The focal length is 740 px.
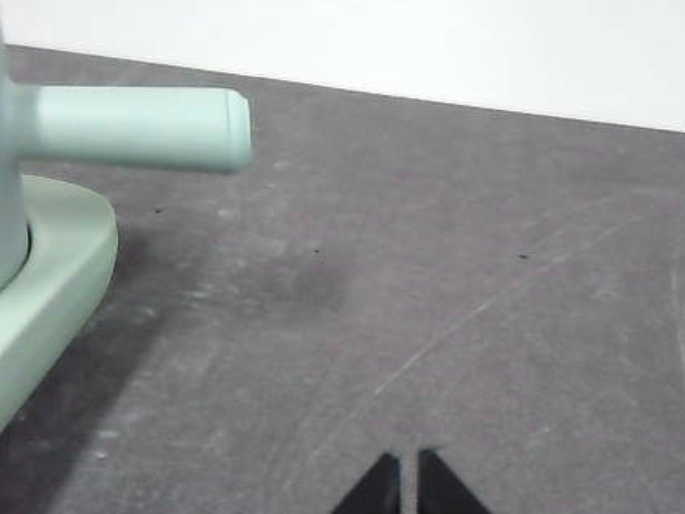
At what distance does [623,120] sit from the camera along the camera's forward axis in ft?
2.26

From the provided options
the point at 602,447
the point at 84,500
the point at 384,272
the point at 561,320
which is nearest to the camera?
the point at 84,500

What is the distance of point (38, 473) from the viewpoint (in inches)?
10.95

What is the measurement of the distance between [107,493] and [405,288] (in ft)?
0.64

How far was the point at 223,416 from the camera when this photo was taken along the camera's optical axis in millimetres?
311

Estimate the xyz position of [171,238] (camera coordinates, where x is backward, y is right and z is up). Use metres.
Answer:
(-0.440, -0.099, 0.011)

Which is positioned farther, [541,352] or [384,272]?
[384,272]

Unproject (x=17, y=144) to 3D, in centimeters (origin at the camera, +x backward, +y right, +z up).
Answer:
(-27.5, -11.4, 3.9)

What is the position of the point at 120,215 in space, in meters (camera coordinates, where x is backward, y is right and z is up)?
(-0.459, -0.132, 0.025)

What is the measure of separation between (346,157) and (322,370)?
0.26m

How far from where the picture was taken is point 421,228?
18.70 inches

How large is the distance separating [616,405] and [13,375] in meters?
0.25

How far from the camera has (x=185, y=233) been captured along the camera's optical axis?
1.467ft

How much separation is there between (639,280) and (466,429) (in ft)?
0.61

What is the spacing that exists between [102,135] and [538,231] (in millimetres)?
300

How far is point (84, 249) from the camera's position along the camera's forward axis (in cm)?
31.3

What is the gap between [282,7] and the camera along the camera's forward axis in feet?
2.27

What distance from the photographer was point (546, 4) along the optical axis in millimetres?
653

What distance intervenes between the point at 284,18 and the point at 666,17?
1.113 ft

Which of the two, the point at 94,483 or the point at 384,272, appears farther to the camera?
the point at 384,272

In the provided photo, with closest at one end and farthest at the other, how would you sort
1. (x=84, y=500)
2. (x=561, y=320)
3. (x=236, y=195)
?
(x=84, y=500), (x=561, y=320), (x=236, y=195)

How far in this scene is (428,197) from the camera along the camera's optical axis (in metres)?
0.52

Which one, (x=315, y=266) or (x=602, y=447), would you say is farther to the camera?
(x=315, y=266)
